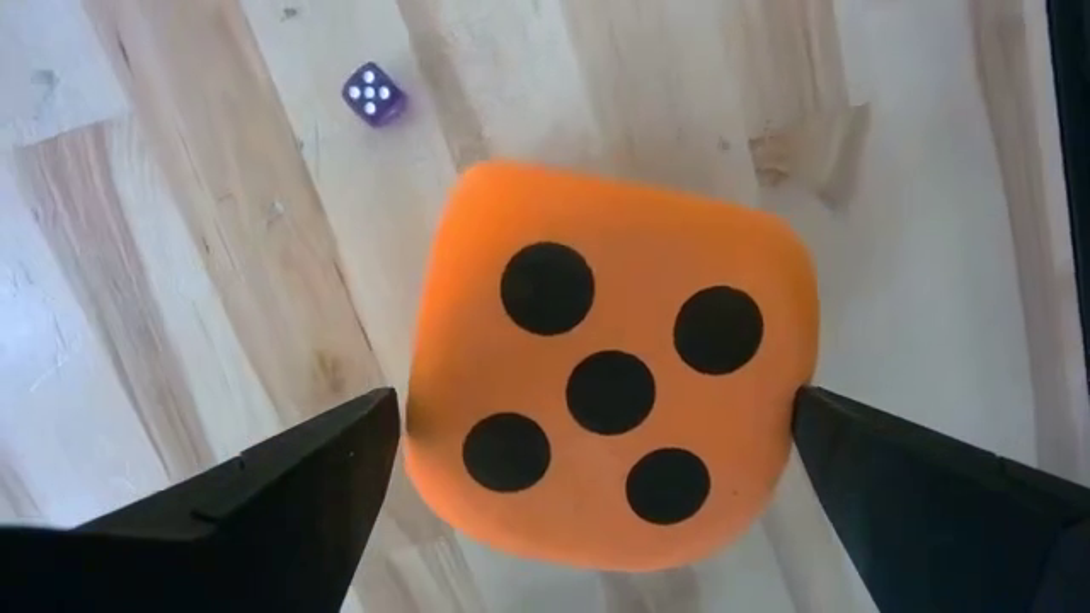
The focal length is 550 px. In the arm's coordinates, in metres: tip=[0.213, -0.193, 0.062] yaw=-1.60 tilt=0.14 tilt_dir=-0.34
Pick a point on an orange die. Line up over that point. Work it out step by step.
Orange die: pixel (612, 409)
Where the gripper would land: (600, 407)
Offset right in the picture ≈ 0.001 m
Offset up in the picture ≈ 0.004 m
Picture right, in the arm's axes = (cos(yaw), sin(yaw)) = (cos(-1.60), sin(-1.60)) = (-0.029, -1.000)
Picture up, in the arm's axes = (-sin(yaw), cos(yaw)) = (1.000, -0.029)
Move = offset right × picture right + offset up × picture up = 0.001 × (-0.029, -1.000) + 0.004 × (1.000, -0.029) = (0.004, -0.001) m
Goal = tip + move = (0.213, -0.193) + (0.004, -0.001) = (0.217, -0.194) m
Length of the move = √(0.004² + (-0.001)²) = 0.004 m
Lined up already (within 0.02 m)? 0.004 < 0.02, so yes
